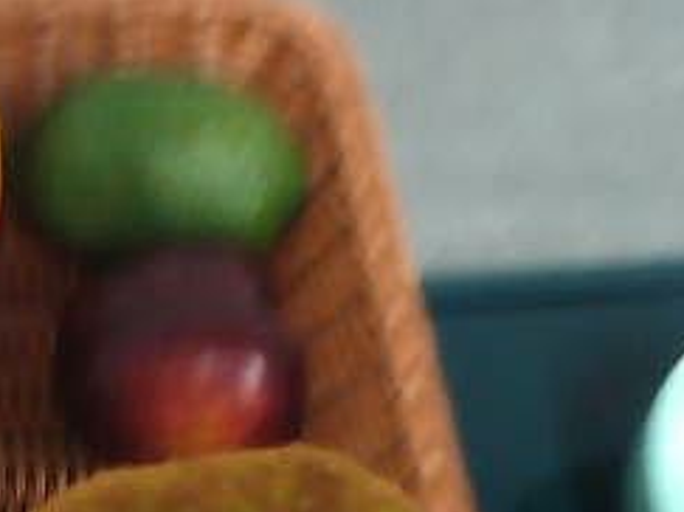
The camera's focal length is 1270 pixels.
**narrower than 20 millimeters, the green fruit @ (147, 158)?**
No

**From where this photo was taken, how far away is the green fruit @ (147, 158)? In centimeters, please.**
33.6 centimeters

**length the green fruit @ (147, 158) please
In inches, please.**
2.9 inches

